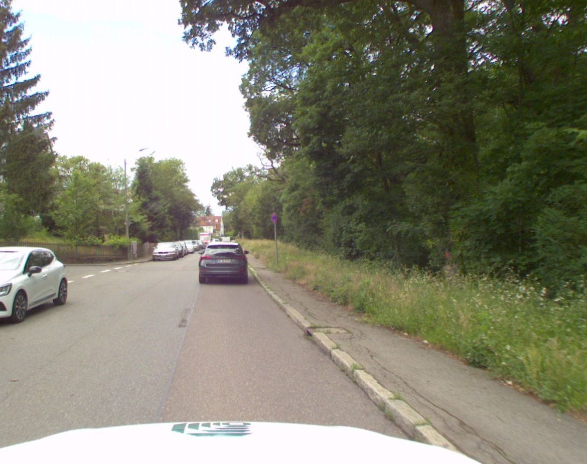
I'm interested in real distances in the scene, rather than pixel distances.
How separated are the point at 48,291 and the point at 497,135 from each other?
12.9 m

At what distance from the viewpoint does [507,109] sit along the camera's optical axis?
15.8 meters

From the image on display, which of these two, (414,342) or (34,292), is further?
(34,292)

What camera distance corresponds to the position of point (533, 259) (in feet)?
39.8

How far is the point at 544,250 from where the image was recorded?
9.86 meters

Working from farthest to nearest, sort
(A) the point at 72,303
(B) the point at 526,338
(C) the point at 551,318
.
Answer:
(A) the point at 72,303
(C) the point at 551,318
(B) the point at 526,338

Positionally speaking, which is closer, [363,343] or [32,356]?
[32,356]

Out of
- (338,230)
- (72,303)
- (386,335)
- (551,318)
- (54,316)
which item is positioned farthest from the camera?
(338,230)

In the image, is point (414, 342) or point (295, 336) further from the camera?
point (295, 336)

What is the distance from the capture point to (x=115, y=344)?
6.63 metres

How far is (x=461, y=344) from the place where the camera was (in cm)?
619

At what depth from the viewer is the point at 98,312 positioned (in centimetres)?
981

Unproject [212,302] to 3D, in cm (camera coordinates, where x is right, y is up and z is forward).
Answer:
(-204, -170, 1177)

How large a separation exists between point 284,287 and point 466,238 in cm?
507

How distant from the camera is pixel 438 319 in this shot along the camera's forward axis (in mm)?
7071

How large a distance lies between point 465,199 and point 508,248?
1.63 m

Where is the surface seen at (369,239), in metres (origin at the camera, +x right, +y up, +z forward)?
(3.32, -0.35, 23.86)

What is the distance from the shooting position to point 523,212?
12006mm

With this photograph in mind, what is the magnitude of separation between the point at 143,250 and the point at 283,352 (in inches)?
1463

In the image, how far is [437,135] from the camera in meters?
13.2

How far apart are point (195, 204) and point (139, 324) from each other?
63574 millimetres

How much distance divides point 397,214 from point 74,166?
86.8 feet

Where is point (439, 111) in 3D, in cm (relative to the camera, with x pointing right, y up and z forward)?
(306, 262, 1150)
